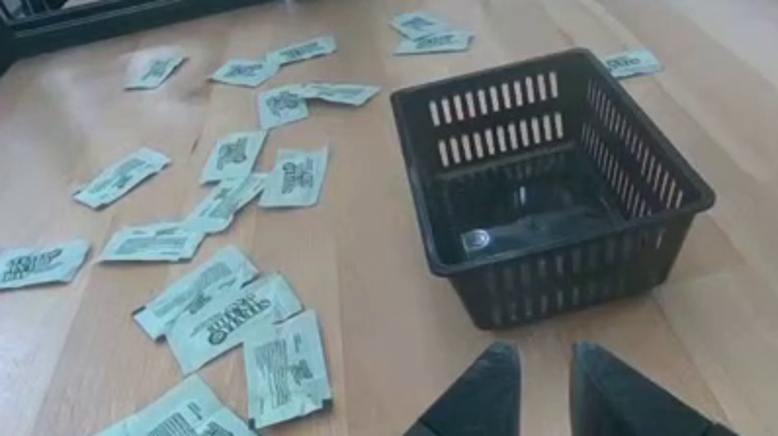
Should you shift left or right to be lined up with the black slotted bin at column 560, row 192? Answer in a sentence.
With respect to the fingers, the black slotted bin at column 560, row 192 is located on the right.
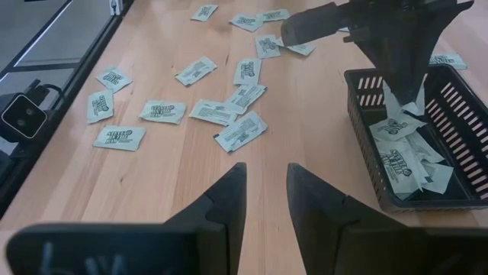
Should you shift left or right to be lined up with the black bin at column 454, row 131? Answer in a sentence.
With respect to the fingers, the black bin at column 454, row 131 is located on the right.
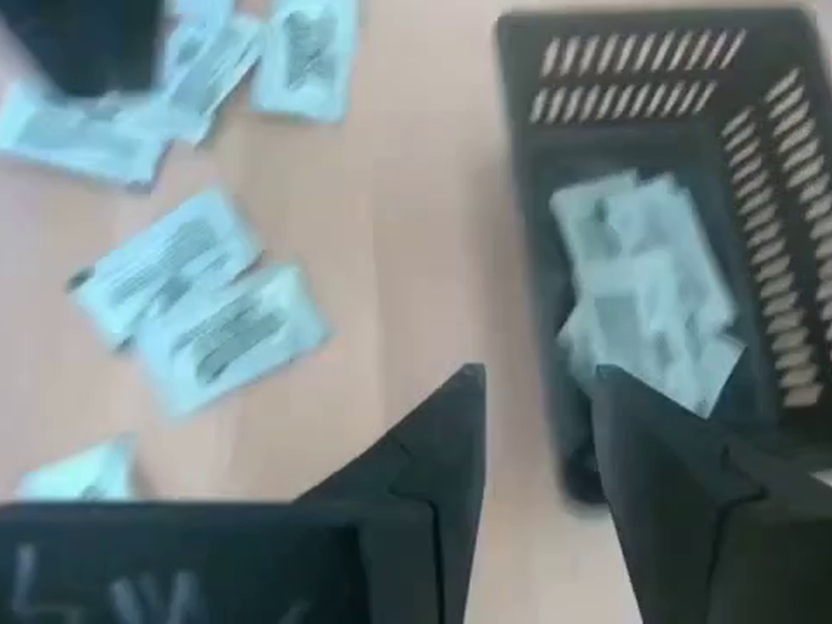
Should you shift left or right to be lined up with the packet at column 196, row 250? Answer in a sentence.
With respect to the fingers, the packet at column 196, row 250 is located on the left.
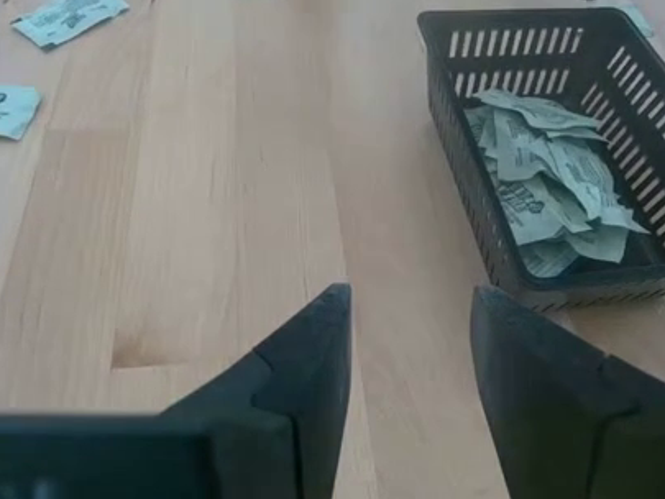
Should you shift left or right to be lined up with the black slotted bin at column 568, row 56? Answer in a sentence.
With respect to the fingers, the black slotted bin at column 568, row 56 is located on the right.
